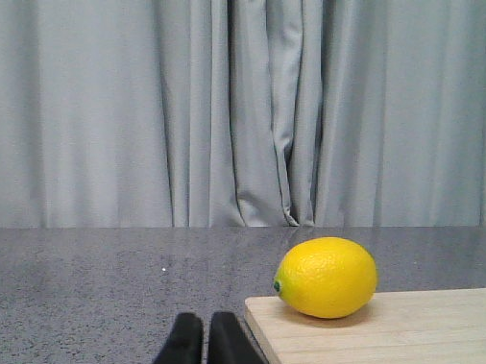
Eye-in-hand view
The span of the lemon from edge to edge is 7.8 centimeters.
